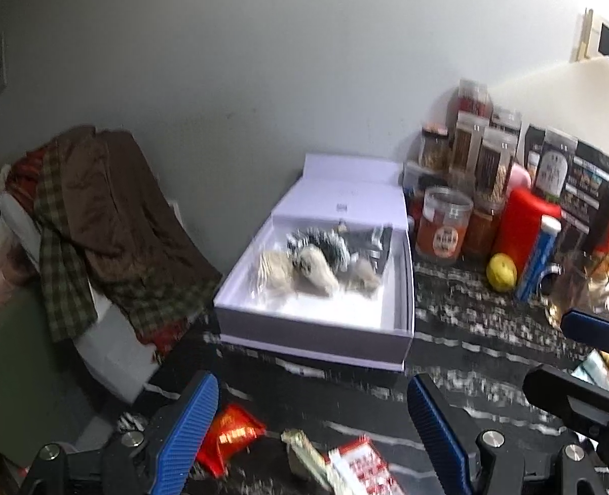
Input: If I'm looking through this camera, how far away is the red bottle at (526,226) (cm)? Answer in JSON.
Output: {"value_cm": 40.4}
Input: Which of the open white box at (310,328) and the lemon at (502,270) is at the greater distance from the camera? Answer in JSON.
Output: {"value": "lemon"}
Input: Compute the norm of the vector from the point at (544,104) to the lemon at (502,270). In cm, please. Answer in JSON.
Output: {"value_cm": 40.4}
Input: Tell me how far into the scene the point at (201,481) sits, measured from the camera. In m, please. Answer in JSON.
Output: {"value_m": 0.213}
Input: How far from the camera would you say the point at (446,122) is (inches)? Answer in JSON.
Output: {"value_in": 23.1}
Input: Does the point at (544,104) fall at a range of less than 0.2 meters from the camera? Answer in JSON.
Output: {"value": false}
